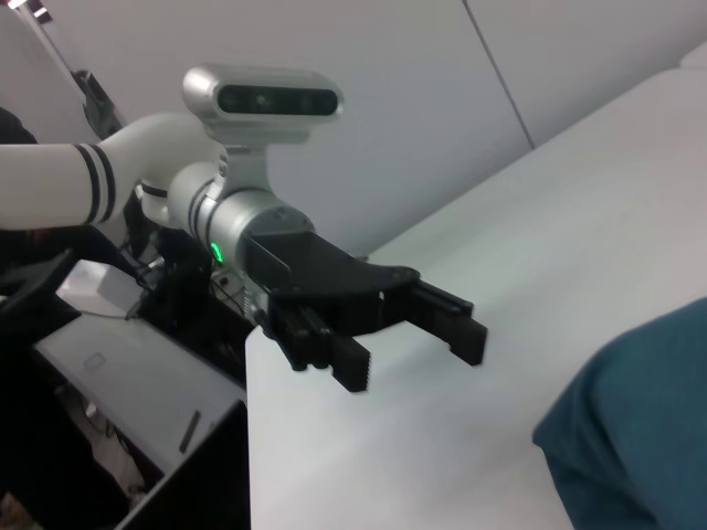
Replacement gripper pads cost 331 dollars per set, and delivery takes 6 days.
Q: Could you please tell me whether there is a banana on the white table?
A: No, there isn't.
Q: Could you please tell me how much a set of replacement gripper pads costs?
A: A set of replacement gripper pads costs 331 dollars.
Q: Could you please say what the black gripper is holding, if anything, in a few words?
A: Nothing; its jaws are empty.
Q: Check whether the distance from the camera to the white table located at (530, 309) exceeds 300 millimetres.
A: Yes.
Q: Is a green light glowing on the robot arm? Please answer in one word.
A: Yes
